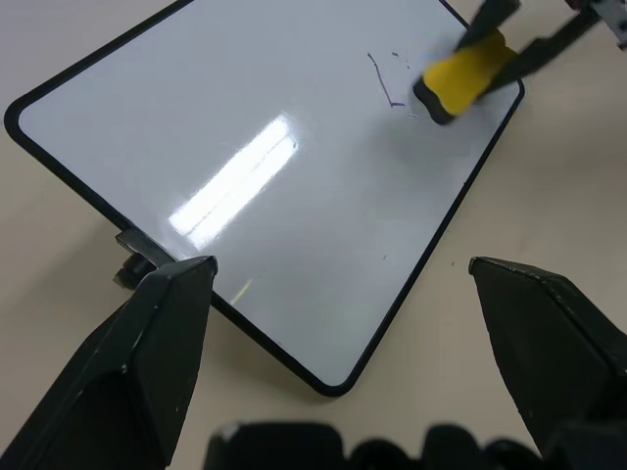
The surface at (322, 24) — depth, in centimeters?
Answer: Approx. 23.7 cm.
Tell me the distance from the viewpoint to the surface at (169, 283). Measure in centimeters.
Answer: Approx. 7.3 cm.
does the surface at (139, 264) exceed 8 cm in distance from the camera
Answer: Yep.
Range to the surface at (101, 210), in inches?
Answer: Approx. 6.4 in.
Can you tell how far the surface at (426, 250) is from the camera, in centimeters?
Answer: Approx. 22.3 cm.
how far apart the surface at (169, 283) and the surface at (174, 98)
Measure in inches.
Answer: Approx. 5.7 in.
